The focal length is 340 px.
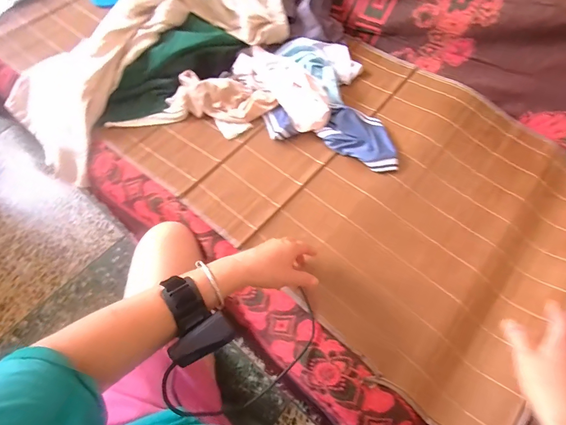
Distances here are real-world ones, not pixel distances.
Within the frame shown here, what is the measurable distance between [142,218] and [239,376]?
0.479 m

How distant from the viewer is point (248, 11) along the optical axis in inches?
30.45

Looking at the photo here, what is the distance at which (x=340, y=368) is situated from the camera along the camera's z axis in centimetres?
48.3

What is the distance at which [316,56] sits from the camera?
75.5 centimetres

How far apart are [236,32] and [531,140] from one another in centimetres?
68.0

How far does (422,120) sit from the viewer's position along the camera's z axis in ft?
2.298

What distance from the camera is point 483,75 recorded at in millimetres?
699

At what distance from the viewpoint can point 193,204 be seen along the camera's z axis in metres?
0.613

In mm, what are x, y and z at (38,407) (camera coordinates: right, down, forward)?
(-174, 138, 239)

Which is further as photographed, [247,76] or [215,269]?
[247,76]

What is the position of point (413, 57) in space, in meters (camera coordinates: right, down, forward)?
(0.303, -0.358, 0.781)

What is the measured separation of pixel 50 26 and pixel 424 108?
919mm

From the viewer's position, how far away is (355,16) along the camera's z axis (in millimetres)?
811

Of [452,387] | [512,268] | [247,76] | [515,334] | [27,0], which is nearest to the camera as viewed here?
[515,334]

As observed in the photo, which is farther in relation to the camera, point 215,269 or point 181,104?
point 181,104

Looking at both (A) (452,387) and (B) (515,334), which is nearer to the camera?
(B) (515,334)

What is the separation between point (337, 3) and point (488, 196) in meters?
0.579

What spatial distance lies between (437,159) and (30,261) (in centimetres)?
113.9

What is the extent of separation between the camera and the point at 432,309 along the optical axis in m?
0.525

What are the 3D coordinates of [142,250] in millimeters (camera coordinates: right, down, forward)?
(-239, 65, 575)

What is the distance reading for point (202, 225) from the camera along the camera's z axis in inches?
23.07

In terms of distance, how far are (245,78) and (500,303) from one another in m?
0.666

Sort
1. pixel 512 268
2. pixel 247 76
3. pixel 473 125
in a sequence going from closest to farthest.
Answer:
1. pixel 512 268
2. pixel 473 125
3. pixel 247 76
